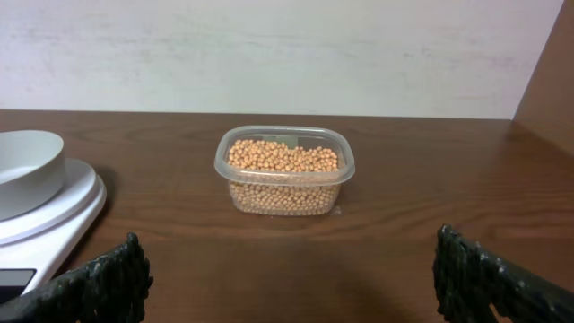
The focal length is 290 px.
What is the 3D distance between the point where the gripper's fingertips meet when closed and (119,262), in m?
0.05

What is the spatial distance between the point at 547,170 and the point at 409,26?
340 millimetres

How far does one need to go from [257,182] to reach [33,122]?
53.0 centimetres

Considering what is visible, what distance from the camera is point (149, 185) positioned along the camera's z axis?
1.312 feet

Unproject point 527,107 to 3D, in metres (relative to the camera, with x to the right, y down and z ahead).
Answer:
(0.531, -0.115, 0.627)

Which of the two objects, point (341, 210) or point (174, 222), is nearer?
point (174, 222)

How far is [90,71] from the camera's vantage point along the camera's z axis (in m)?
0.56

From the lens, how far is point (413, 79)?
1.985 feet

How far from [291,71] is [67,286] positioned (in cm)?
55.8

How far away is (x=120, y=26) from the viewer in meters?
0.52

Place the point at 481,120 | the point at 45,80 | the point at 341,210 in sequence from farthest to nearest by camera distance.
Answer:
the point at 481,120 > the point at 45,80 > the point at 341,210

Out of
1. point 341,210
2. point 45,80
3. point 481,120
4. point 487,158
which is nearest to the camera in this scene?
point 341,210

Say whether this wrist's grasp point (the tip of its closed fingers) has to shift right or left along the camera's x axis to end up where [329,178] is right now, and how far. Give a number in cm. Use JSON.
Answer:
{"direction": "right", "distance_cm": 4.8}

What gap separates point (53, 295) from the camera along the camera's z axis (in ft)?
0.21

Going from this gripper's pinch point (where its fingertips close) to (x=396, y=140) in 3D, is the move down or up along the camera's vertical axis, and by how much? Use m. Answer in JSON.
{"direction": "up", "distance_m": 0.071}

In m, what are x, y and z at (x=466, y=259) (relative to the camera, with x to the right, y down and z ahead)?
(0.048, 0.026, 0.076)

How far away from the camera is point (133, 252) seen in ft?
0.30

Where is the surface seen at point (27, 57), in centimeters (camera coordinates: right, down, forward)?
(-48.1, -19.1, 54.0)

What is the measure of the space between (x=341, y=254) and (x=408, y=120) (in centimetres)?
41.3

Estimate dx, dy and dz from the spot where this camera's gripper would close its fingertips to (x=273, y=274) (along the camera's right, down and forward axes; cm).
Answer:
(-1.1, 7.8, 19.0)

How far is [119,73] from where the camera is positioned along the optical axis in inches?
22.20

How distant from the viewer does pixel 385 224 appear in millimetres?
348

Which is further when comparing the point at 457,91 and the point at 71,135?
the point at 457,91

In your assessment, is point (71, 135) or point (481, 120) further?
point (481, 120)

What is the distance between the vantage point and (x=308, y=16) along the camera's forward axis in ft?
1.75

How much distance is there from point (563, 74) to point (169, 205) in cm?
74.0

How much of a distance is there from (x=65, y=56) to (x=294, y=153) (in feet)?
1.60
